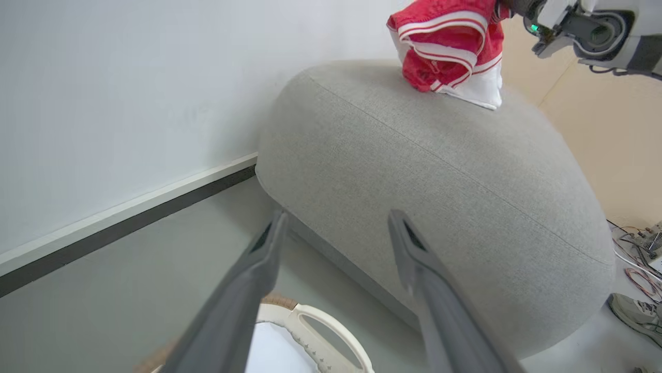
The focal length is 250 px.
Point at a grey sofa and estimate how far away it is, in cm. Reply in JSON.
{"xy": [439, 171], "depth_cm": 32.8}
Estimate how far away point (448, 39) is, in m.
0.35
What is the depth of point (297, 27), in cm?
49.1
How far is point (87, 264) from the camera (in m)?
0.39
